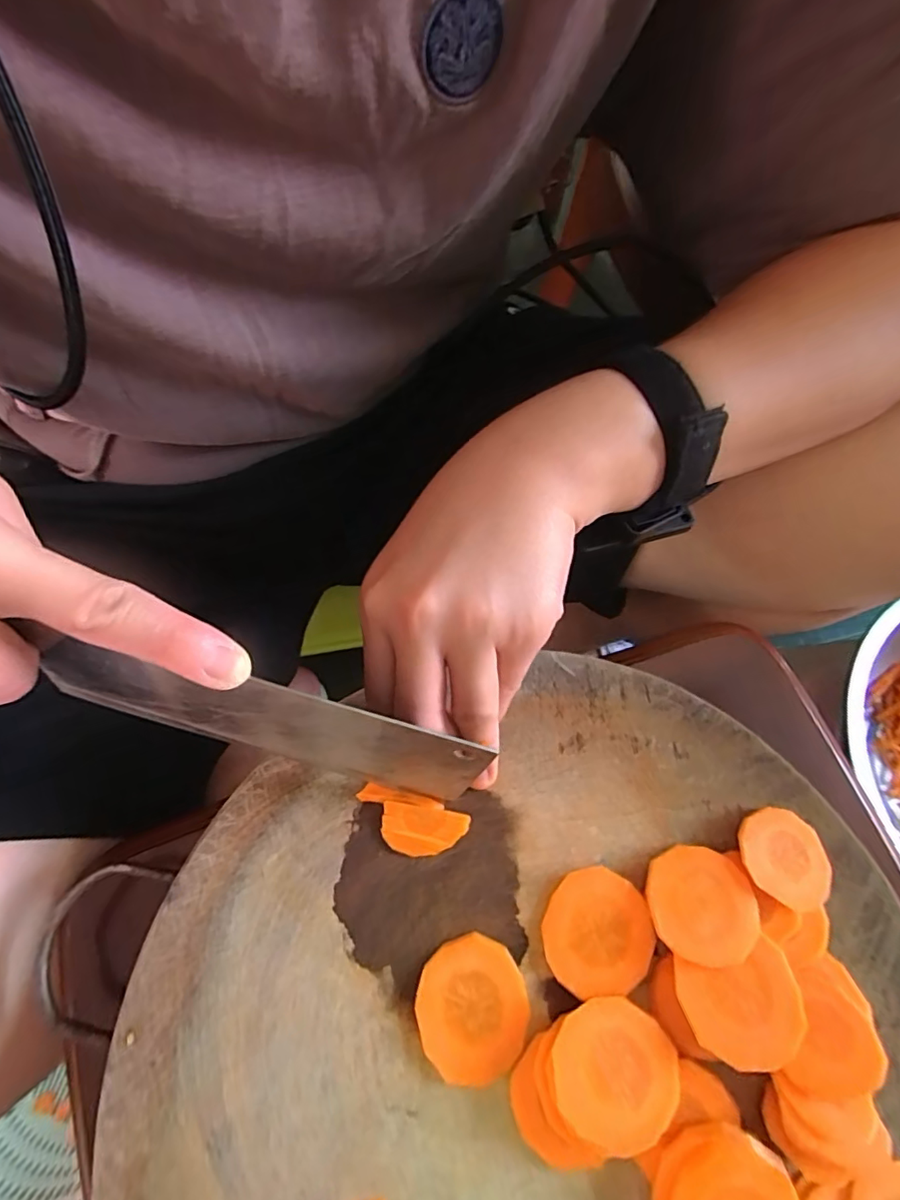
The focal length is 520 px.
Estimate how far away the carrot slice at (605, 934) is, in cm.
22.8
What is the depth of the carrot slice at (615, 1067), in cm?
20.1
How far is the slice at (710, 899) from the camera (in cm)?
22.5
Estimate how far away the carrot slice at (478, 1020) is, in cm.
21.9
